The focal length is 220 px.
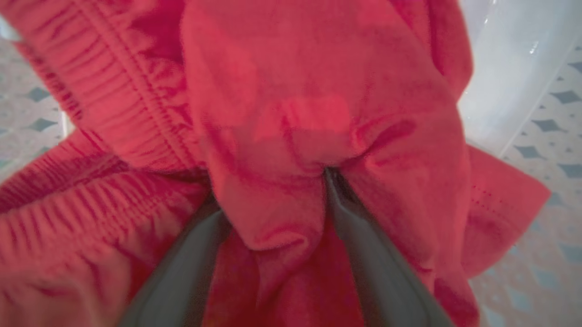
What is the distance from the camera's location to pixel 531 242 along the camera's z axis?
0.515 feet

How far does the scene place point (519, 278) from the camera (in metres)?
0.167

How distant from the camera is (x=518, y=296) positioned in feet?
0.557

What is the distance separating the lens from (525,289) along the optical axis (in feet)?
0.552

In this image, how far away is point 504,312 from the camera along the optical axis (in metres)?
0.171
